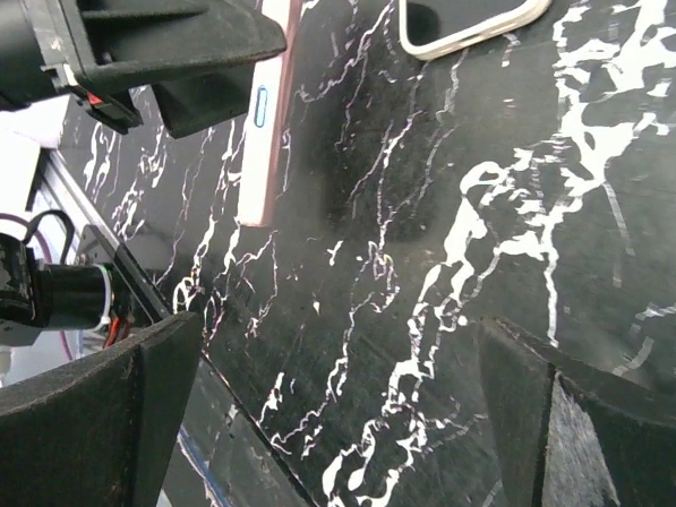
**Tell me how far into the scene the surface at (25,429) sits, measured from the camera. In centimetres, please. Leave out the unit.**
7.3

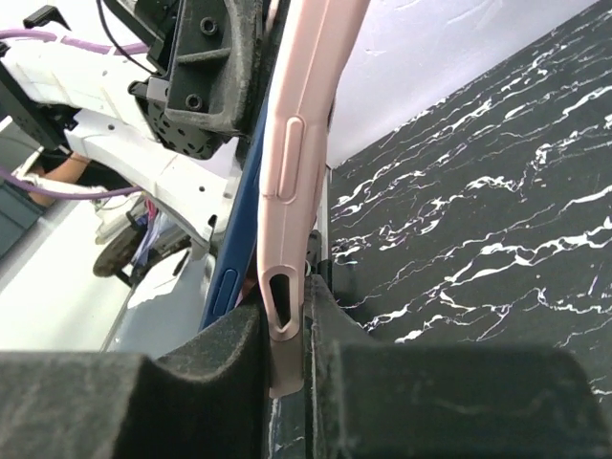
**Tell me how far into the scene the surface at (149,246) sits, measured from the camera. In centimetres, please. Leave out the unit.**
104.3

